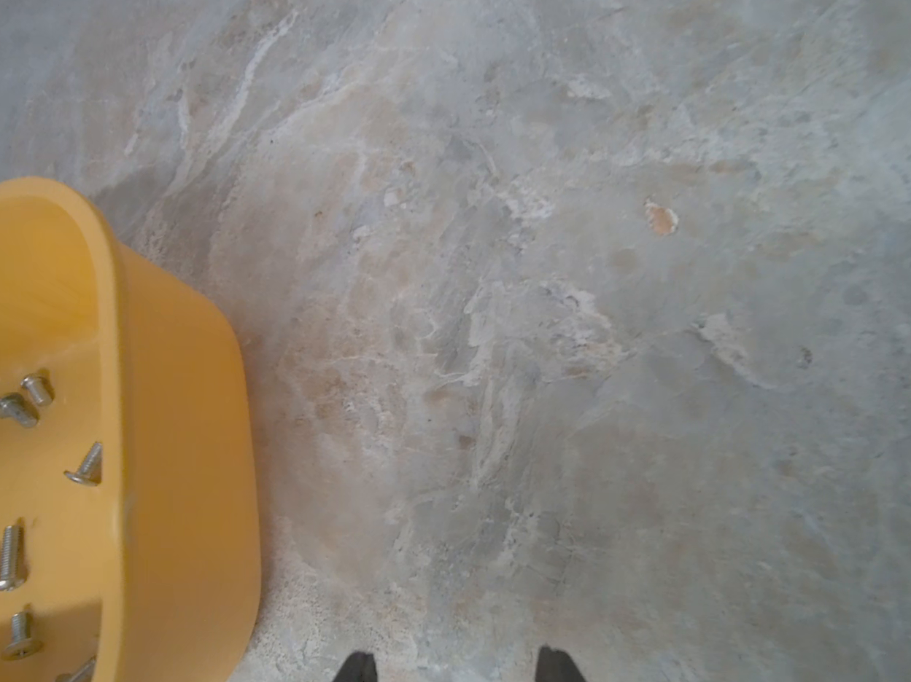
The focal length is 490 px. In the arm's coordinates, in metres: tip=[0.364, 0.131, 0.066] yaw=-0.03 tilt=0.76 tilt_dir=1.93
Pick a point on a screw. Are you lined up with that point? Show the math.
Screw: pixel (12, 408)
Going straight down, the gripper lands at: (518, 620)
Offset right in the picture ≈ -0.220 m
Offset up in the picture ≈ 0.068 m
Picture right, in the arm's axes = (cos(yaw), sin(yaw)) = (cos(-0.03), sin(-0.03)) = (1.000, -0.030)
Picture up, in the arm's axes = (-sin(yaw), cos(yaw)) = (0.030, 1.000)
Move = offset right × picture right + offset up × picture up = -0.220 × (1.000, -0.030) + 0.068 × (0.030, 1.000) = (-0.218, 0.075) m
Target = tip + move = (0.364, 0.131) + (-0.218, 0.075) = (0.146, 0.206) m
Length of the move = √((-0.218)² + 0.075²) = 0.231 m
Lined up (within 0.02 m)? 0.231 ≥ 0.02, so no
